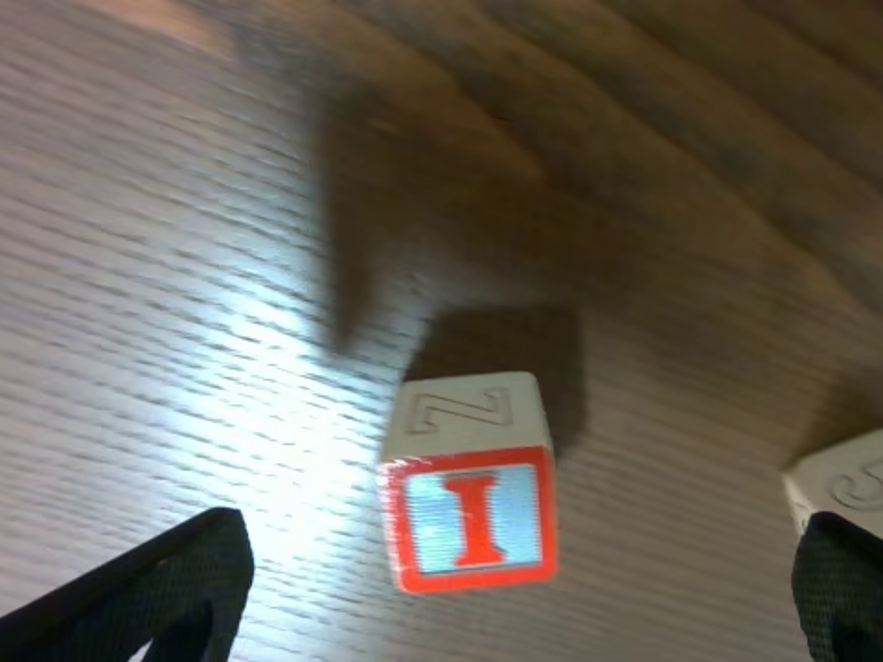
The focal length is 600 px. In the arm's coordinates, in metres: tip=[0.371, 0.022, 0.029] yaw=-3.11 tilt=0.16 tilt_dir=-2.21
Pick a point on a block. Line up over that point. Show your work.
Block: pixel (466, 467)
Where the gripper would land: (507, 505)
Gap right in the image ≈ -0.007 m
Gap up in the image ≈ 0.008 m
Image right, in the arm's axes = (cos(yaw), sin(yaw)) = (cos(-3.11), sin(-3.11)) = (-1.000, -0.032)
Image up, in the arm's axes = (-sin(yaw), cos(yaw)) = (0.032, -1.000)
Move = gap right × image right + gap up × image up = -0.007 × (-1.000, -0.032) + 0.008 × (0.032, -1.000) = (0.007, -0.008) m
New position = tip + move = (0.371, 0.022) + (0.007, -0.008) = (0.378, 0.014) m
Distance to move = √(0.007² + (-0.008)²) = 0.011 m
Lined up already (within 0.02 m)? 0.011 < 0.02, so yes
